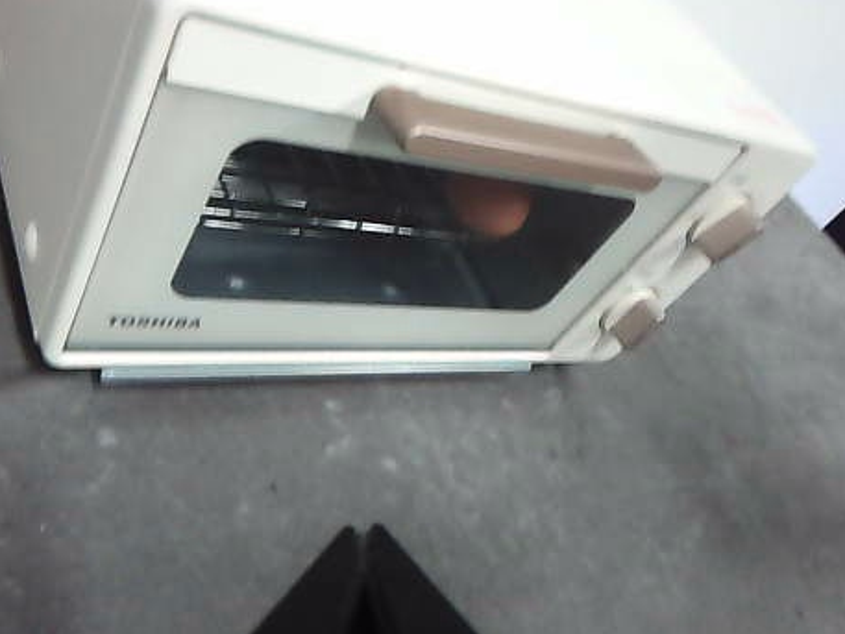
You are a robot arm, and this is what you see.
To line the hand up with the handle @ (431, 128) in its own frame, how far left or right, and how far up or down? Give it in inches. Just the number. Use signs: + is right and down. [+0.8, -1.6]
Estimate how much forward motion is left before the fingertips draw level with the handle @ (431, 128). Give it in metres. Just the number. 0.189
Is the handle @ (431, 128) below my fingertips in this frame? no
